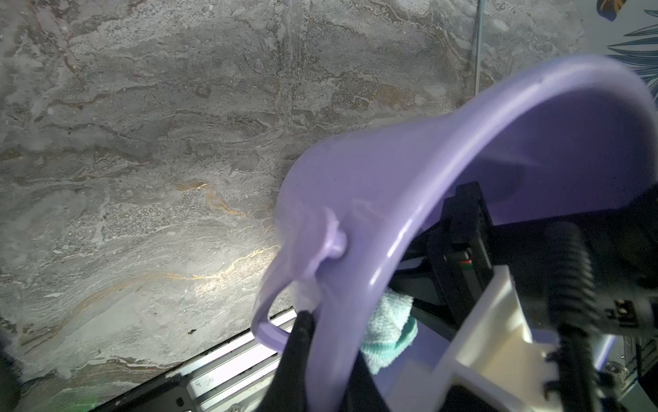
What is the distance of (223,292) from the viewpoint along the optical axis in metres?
0.24

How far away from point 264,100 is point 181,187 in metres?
0.12

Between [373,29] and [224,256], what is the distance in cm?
29.4

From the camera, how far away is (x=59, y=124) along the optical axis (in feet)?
0.63

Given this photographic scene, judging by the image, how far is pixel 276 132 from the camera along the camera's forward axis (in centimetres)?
24.6

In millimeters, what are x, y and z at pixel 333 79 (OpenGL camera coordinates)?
(9, 127, -262)

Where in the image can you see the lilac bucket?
(391, 171)

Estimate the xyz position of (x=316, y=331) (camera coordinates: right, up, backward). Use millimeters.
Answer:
(-3, -37, -68)

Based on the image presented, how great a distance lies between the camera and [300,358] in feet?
0.22

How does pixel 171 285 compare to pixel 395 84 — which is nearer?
pixel 171 285

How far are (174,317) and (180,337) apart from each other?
22mm

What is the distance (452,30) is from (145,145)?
0.39 m

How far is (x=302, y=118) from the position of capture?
0.833 ft

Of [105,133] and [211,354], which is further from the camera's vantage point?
[211,354]

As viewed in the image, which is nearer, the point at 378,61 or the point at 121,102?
the point at 121,102

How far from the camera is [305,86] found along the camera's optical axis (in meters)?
0.25

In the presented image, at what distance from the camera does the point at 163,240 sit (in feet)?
0.73

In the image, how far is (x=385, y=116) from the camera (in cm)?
28.4
